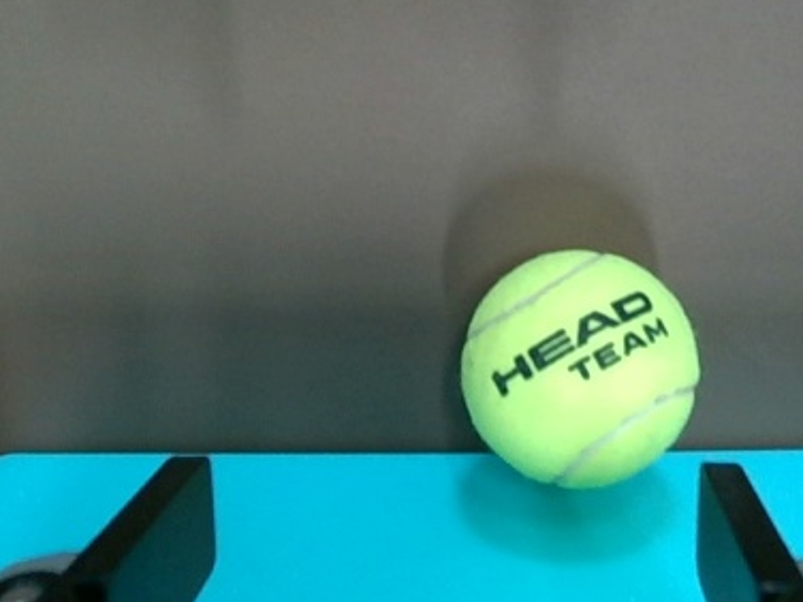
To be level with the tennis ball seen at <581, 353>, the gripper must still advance 2 inches.
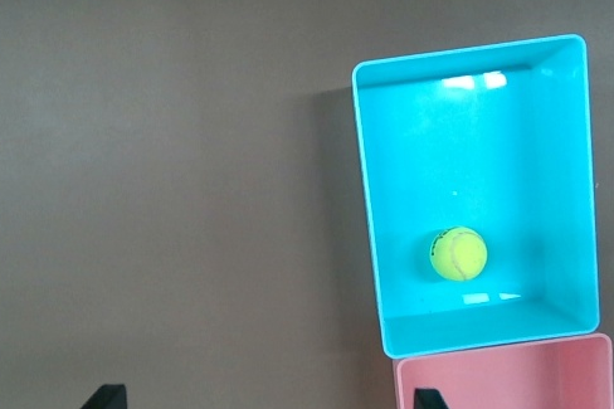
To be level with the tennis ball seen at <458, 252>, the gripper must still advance 16 inches.
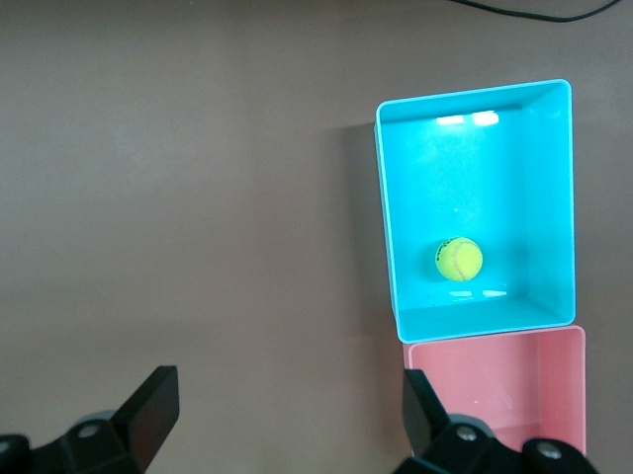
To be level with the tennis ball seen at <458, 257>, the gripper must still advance 15 inches.
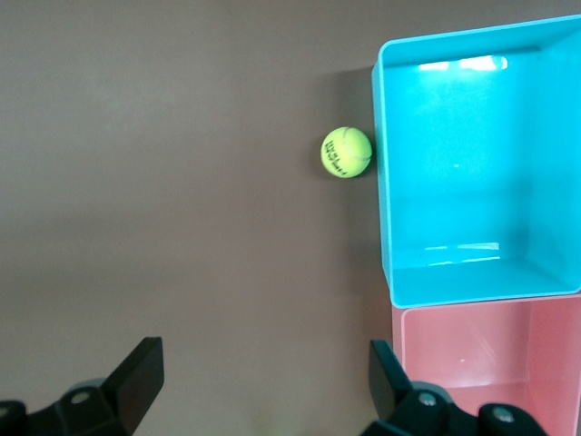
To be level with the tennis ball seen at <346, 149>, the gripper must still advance 11 inches.
